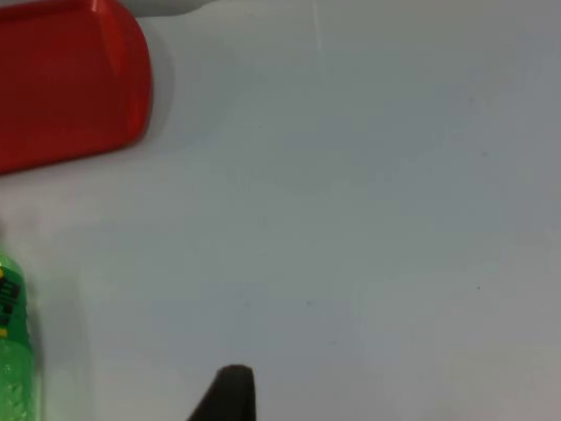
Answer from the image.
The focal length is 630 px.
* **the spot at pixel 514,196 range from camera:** 531 millimeters
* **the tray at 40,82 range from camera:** 639 millimeters
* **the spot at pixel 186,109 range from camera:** 614 millimeters
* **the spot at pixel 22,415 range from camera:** 377 millimeters
